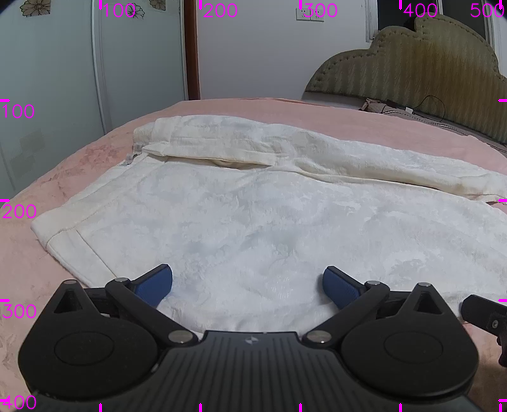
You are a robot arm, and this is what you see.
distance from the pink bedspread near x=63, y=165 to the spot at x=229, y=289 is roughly 0.383 meters
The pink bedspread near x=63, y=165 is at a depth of 0.318 meters.
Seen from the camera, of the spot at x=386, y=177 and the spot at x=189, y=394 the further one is the spot at x=386, y=177.
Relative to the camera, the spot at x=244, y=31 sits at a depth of 1.330 meters.
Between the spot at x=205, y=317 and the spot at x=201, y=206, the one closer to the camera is the spot at x=205, y=317.
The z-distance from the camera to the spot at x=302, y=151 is 0.288 meters.
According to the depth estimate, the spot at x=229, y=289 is 0.146 meters from the camera.
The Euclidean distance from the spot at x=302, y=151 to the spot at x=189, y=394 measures 0.286 meters.
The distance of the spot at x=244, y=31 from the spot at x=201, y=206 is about 1.701 meters.
